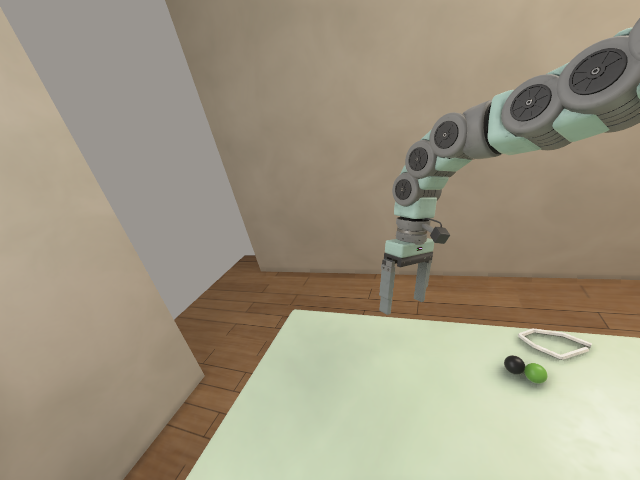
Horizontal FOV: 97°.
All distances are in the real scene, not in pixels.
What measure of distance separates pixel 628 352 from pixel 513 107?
0.550m

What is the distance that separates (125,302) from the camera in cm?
128.2

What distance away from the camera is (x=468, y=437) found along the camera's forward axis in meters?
0.486

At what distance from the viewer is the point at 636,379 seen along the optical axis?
511 millimetres

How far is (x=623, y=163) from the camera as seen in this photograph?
1.425 metres

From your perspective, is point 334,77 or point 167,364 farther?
point 334,77

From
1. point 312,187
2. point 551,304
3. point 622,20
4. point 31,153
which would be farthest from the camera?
point 312,187

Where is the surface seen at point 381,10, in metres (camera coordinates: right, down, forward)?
(0.318, -1.185, 1.472)

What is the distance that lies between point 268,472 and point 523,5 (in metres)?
1.949

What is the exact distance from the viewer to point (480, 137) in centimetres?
43.6

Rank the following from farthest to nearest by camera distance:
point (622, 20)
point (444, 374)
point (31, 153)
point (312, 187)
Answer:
point (312, 187) > point (622, 20) > point (31, 153) > point (444, 374)

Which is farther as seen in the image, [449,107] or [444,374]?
[449,107]

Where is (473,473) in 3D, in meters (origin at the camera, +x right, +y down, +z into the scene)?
(0.238, 0.361, 0.441)

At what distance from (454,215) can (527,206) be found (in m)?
0.387

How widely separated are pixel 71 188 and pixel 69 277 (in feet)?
1.130

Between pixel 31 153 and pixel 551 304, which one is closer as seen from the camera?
pixel 31 153

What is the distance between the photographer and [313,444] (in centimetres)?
52.8

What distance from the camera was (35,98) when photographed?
1016 mm

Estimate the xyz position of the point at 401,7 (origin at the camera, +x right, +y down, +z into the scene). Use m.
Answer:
(0.411, -1.174, 1.438)

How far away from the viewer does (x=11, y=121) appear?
0.958 metres

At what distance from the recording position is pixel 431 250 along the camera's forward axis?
2.070ft

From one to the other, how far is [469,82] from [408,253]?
4.513 feet

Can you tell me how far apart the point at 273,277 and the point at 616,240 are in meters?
2.302
